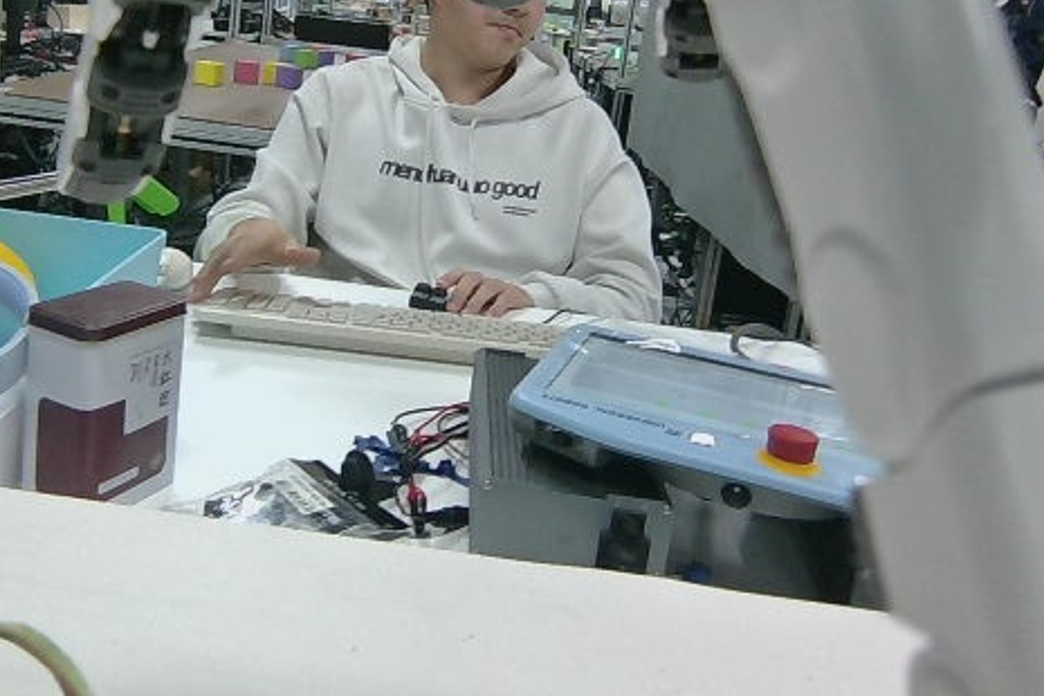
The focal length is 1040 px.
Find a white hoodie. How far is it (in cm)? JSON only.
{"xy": [515, 185], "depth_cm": 137.3}
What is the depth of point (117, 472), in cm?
64.9
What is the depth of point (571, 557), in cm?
62.6
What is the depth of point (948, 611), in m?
0.070
